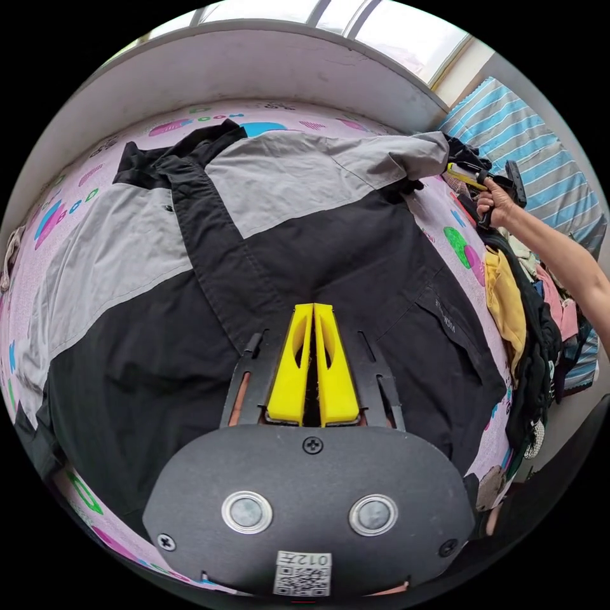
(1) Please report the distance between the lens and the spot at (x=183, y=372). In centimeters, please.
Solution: About 12.8 centimeters
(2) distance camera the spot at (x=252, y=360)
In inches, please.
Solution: About 3.2 inches
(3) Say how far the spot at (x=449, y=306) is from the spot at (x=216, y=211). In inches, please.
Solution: About 14.5 inches
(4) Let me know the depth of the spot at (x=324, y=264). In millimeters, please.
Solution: About 201 millimeters
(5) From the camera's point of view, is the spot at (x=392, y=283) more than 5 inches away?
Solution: Yep
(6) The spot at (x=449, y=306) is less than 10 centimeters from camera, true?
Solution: Nope
